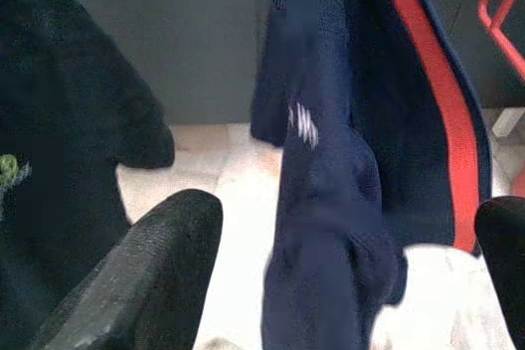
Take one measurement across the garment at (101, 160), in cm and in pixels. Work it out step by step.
True size ≈ 15.5 cm
Edges: (16, 160), (172, 160)
Size in the image = 172 - 16 = 156 px
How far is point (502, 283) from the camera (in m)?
0.09
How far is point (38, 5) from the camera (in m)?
0.28
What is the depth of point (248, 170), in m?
1.01
